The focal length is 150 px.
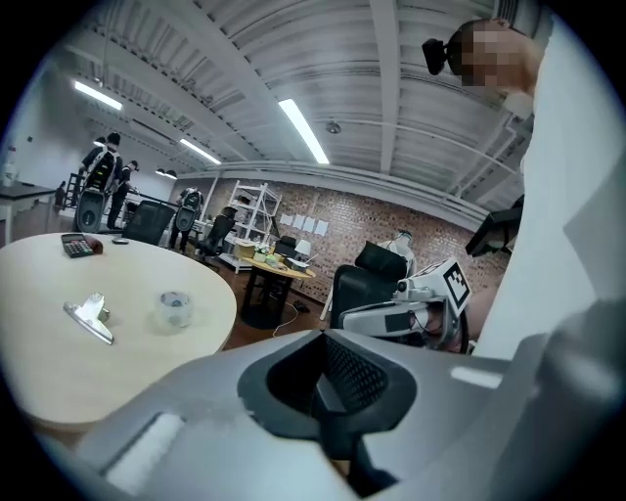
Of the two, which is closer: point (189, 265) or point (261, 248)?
point (189, 265)

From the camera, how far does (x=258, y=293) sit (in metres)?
2.317

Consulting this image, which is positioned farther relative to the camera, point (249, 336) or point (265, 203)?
point (265, 203)

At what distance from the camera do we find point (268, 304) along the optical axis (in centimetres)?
206.7

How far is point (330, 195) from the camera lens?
294.0 centimetres

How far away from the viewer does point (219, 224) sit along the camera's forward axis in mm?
2055

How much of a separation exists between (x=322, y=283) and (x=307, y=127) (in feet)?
8.199

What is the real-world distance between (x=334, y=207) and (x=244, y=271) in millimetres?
2371

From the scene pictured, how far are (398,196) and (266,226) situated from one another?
9.375 feet

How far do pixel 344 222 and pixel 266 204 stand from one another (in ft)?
6.474

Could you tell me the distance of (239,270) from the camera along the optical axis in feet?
9.669

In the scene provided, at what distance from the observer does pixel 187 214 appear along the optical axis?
2.075m

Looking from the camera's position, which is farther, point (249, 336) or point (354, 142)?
point (354, 142)

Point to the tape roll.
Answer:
[175, 307]

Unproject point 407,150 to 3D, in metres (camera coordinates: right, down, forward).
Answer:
(1.392, -1.591, 1.793)

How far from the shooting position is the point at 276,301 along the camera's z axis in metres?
2.253

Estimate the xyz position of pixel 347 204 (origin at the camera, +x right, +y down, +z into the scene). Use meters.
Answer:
(0.607, -0.953, 2.802)

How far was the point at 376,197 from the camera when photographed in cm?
252.8
